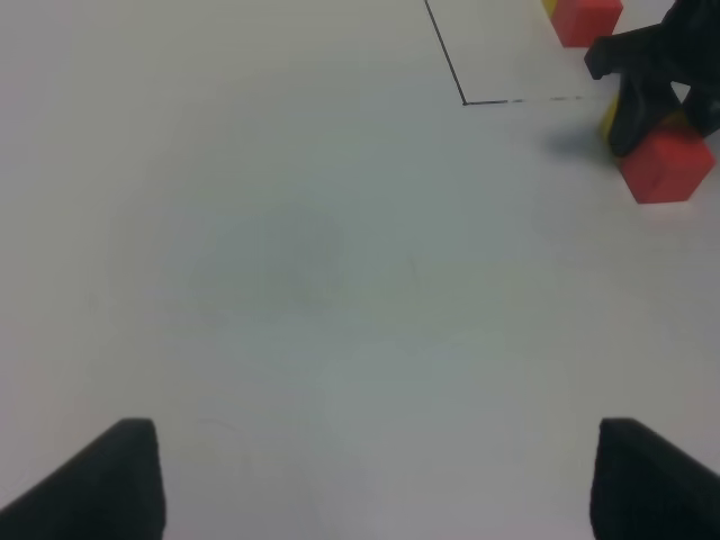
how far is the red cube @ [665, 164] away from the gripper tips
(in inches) It measures 15.8 in.
